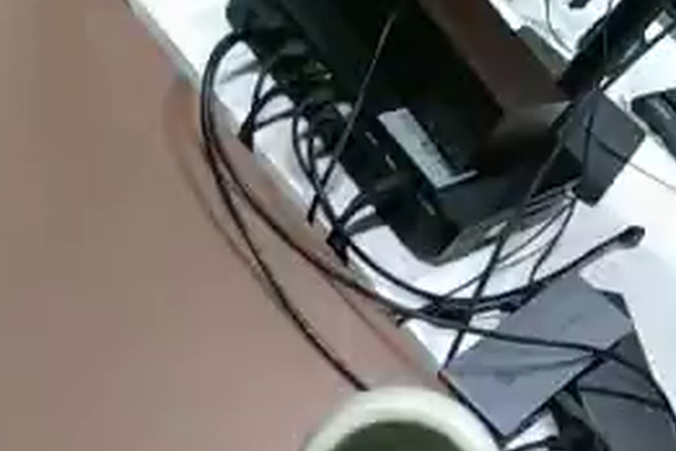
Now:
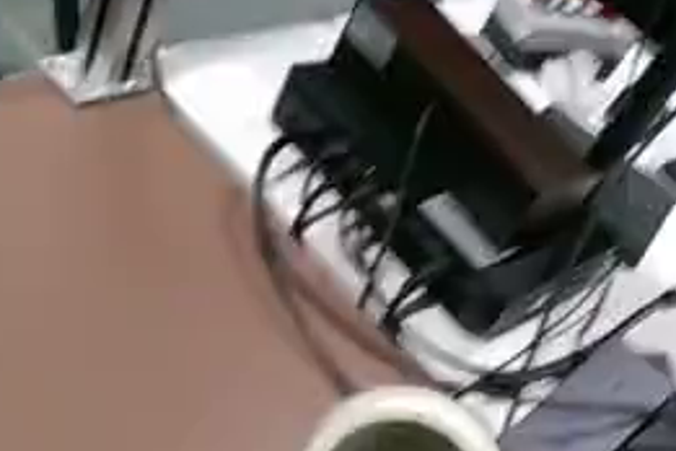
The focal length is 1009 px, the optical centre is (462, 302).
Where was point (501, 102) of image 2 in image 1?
[472, 17]
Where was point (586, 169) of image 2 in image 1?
[557, 95]
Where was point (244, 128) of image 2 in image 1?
[196, 20]
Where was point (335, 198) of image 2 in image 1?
[287, 103]
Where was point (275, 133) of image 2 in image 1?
[229, 28]
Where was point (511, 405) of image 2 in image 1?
[457, 334]
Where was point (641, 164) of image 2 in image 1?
[611, 96]
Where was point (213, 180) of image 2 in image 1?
[159, 73]
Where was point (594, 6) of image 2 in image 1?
out of view
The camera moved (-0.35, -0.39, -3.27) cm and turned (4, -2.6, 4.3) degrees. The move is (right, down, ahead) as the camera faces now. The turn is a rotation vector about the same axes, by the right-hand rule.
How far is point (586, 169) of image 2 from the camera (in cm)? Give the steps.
Same point in image 1: (557, 95)
Lens distortion: small
Without the rotation = (557, 95) rotated by (-4, 2.6, -4.3) degrees = (589, 158)
Disparity in y = 158 - 169 = -11 px
Pixels from centre = 158 - 302 = -144 px
Depth = (focal length * move down - pixels from centre * move ahead) / disparity = (1009 * (-0.39) - (-144) * (-3.27)) / (-11) = (-393.51 - 470.88) / (-11) = -864.39 / (-11) = 78.6 cm
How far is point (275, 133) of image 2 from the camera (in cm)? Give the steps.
Same point in image 1: (229, 28)
Lens distortion: small
Without the rotation = (229, 28) rotated by (-4, 2.6, -4.3) degrees = (263, 121)
Disparity in x = 263 - 275 = -12 px
Pixels from centre = 263 - 462 = -199 px
Depth = (focal length * move right - pixels from centre * move ahead) / disparity = (1009 * (-0.35) - (-199) * (-3.27)) / (-12) = (-353.15 - 650.73) / (-12) = -1003.88 / (-12) = 83.7 cm
